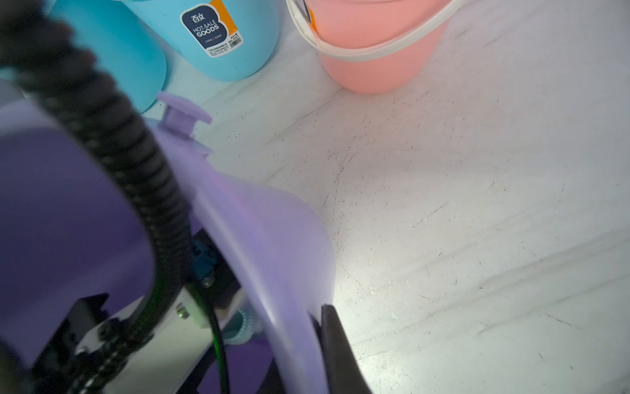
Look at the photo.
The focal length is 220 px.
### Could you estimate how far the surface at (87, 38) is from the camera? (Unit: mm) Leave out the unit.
297

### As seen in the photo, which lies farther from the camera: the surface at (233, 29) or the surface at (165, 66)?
surface at (165, 66)

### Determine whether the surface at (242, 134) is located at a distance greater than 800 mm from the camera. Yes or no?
No

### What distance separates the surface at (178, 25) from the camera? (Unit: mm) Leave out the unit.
270

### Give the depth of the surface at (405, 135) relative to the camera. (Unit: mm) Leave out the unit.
315

